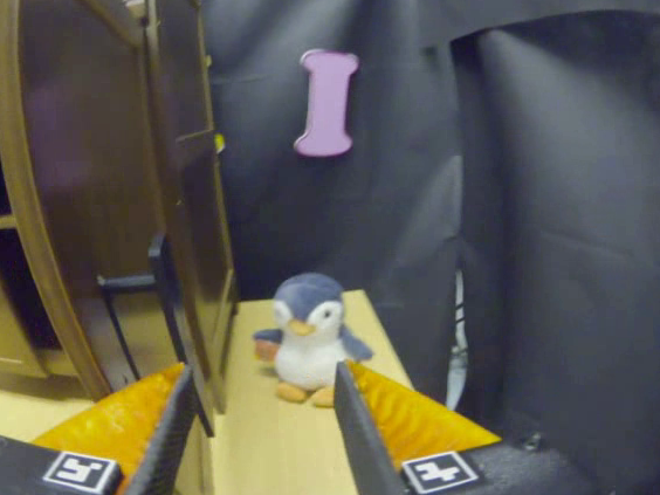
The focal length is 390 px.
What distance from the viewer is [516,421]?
689mm

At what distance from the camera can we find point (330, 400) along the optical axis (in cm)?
55.2

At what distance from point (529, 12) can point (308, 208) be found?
80.3 centimetres

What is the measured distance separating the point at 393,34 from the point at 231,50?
18.27 inches

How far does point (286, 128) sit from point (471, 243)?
0.622 metres

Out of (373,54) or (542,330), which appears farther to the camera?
(373,54)

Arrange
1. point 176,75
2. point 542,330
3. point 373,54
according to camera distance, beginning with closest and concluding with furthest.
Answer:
point 176,75 < point 542,330 < point 373,54

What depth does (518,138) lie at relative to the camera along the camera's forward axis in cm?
66.1

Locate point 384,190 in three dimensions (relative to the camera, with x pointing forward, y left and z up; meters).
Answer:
(1.051, -0.158, 0.181)

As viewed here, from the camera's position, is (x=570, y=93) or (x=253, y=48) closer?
(x=570, y=93)

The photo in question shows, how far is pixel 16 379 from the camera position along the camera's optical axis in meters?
0.502

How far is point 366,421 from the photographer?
10.3 cm

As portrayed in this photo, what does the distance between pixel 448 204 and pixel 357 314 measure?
0.468 m

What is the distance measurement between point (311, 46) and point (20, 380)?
1139 millimetres

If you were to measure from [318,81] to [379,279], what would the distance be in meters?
0.672

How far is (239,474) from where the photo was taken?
0.433 metres

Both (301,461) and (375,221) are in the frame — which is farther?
(375,221)

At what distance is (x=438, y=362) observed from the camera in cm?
120.6

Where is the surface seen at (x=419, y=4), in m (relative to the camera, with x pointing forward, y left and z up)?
(0.839, -0.294, 0.762)

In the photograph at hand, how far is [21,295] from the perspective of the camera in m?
0.428

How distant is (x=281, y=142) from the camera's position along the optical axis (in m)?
0.951

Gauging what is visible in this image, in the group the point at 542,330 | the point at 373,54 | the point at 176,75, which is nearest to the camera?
the point at 176,75

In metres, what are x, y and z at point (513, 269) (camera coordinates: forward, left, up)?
(0.768, -0.410, -0.061)
